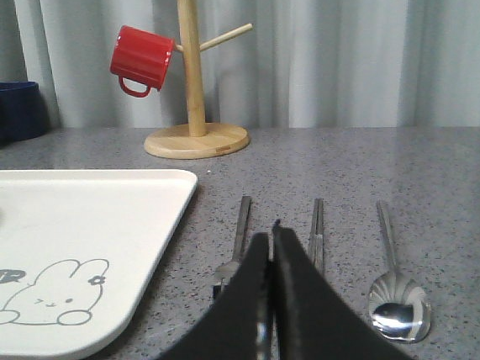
How far to go forward till I'm level with the fork at (224, 272), in inches? Leave out the unit.
Answer:
5.7
what's the side-to-side gap from the fingers to the fork at (224, 272)
In inches, please. Leave out the unit. Positive means right.
Answer:
-1.3
Looking through the gripper camera, what's the vertical distance between the gripper's aim line and the fork at (224, 272), in inches? Leave out the unit. Use signs: + is up.
Answer:
-4.4
Move the jaws to point at the spoon: how far each way, in inches? Leave out the unit. Use signs: + is right and up.
Answer:
(+3.1, -4.3)
Please say if the tray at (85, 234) is on the left or right of the tool.
Answer:
left
What is the depth gap between the gripper fingertips and the spoon, along the approach direction only, in inches? Leave out the unit.
Answer:
4.3
